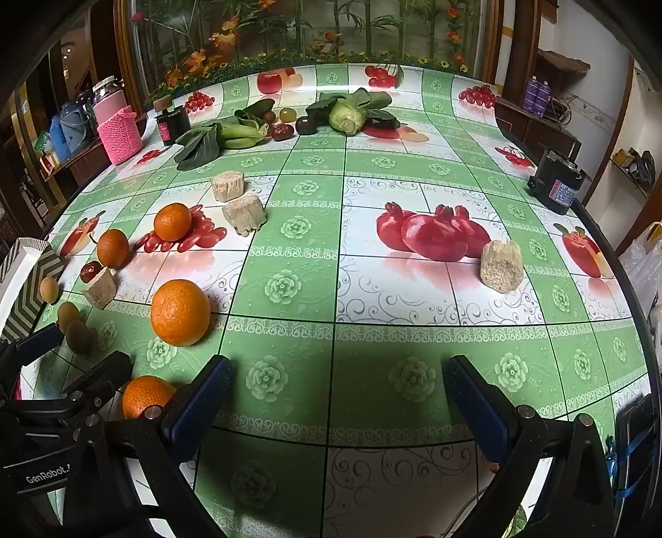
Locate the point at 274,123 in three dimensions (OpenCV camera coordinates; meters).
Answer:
(-0.096, -0.244, 0.320)

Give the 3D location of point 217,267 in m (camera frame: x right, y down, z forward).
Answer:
(-0.077, -0.011, 0.151)

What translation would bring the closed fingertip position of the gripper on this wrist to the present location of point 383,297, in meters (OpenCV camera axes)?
(0.024, -0.030, 0.009)

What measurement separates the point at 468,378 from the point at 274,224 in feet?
0.50

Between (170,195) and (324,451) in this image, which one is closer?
(324,451)

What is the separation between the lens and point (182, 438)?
2.32 inches

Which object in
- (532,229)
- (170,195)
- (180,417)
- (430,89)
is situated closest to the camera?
(180,417)

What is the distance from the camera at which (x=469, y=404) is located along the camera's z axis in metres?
0.08

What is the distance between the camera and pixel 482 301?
135 millimetres

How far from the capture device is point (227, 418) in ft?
0.32

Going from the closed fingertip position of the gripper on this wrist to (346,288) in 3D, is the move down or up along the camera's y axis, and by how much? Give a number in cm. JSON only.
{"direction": "up", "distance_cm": 3.4}

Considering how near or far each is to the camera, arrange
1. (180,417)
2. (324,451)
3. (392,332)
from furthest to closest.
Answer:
(392,332), (324,451), (180,417)

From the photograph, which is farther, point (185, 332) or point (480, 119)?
point (480, 119)

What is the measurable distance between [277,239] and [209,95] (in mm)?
483

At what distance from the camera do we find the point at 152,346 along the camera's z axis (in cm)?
11.7

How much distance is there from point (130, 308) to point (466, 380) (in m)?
0.20

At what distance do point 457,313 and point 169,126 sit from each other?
473 millimetres

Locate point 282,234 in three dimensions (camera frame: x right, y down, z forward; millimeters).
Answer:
(-37, -34, 167)

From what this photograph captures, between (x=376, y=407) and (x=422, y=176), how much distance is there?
0.670 ft

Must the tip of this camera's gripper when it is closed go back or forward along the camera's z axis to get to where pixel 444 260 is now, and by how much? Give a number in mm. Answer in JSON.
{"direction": "forward", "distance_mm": 25}

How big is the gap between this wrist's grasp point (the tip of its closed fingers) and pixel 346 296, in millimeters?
32

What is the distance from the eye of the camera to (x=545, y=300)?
13.5 centimetres

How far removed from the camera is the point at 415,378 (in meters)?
0.11

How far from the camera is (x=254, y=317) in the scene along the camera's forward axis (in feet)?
0.43

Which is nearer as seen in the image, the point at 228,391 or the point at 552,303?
the point at 228,391

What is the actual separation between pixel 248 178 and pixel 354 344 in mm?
183

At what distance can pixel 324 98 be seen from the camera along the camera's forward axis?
29.4 cm
